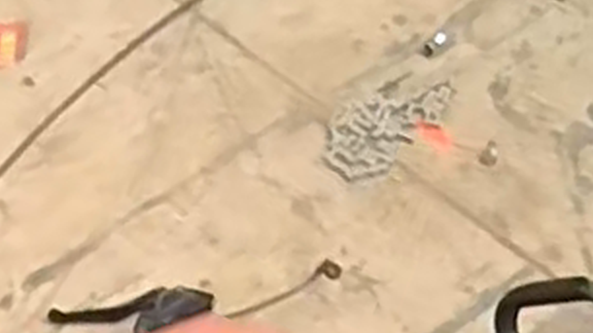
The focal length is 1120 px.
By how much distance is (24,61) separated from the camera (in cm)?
138.5

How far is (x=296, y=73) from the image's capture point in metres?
1.32

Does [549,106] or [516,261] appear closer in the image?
[516,261]

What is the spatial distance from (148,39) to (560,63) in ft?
1.63

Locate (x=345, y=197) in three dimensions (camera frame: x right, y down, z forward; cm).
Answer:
(5.3, 3.4, 120.6)

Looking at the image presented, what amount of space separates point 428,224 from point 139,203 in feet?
1.04

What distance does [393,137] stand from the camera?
1243 millimetres

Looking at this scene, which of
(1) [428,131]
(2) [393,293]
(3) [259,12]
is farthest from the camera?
(3) [259,12]

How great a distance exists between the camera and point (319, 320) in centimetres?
112.3

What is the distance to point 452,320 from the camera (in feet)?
3.60

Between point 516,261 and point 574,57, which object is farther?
point 574,57

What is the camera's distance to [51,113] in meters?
1.33

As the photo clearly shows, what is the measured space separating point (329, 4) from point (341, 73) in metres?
0.11

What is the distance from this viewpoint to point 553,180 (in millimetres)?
1186

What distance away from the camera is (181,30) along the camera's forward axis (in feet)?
4.56

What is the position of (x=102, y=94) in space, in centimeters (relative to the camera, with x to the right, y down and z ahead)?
(-22.9, -8.4, 134.1)

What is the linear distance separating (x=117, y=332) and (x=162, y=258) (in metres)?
0.10

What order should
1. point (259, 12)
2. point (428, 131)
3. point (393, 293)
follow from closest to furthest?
point (393, 293), point (428, 131), point (259, 12)

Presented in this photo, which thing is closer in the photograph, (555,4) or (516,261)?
(516,261)

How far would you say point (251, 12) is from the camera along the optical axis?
1.39 meters

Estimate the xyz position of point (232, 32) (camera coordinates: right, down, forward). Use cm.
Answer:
(-7.7, -16.2, 137.6)

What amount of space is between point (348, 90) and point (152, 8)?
289 millimetres

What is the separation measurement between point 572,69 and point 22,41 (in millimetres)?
666
